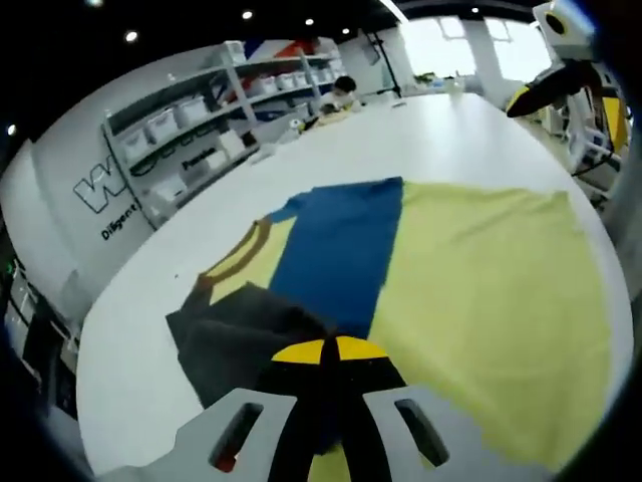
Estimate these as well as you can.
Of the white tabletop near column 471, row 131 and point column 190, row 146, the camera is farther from point column 190, row 146.
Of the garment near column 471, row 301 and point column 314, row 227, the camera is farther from point column 314, row 227.
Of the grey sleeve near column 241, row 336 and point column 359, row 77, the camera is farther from point column 359, row 77.
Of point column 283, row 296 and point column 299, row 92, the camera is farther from point column 299, row 92.
